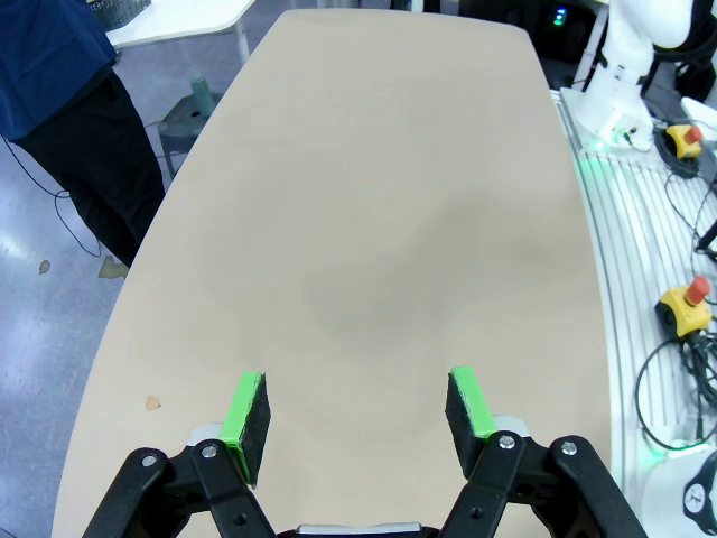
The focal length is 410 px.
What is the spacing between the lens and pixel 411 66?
0.69m

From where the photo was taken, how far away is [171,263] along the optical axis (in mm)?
480

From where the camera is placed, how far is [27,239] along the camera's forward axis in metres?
1.65

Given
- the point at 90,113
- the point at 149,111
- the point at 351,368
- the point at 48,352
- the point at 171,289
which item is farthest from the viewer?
the point at 149,111

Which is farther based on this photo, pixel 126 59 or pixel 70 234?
pixel 126 59

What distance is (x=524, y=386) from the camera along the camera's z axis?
390 millimetres

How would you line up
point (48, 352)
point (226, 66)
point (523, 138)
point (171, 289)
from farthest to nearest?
point (226, 66) > point (48, 352) > point (523, 138) > point (171, 289)

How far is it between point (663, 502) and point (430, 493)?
1.305 ft

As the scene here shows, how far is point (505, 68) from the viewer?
2.273ft

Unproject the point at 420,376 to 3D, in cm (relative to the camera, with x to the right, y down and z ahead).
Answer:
(6.5, 10.1, 40.2)

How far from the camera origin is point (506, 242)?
48.2 centimetres

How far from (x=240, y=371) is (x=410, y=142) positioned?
39.6 centimetres

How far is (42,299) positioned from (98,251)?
36.8cm

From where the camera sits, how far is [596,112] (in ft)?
2.45

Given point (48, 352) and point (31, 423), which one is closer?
point (31, 423)

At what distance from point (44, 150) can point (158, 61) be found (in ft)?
7.42

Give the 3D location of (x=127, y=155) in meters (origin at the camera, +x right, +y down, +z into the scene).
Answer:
(-0.580, -0.305, 0.882)

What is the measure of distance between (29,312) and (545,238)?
6.584ft

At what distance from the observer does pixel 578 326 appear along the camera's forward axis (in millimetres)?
421

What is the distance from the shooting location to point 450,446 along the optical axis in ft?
1.19

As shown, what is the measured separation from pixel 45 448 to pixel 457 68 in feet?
5.94

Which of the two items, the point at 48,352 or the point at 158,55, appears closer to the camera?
the point at 48,352

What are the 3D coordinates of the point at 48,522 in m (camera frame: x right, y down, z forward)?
(-1.157, 0.925, 0.987)
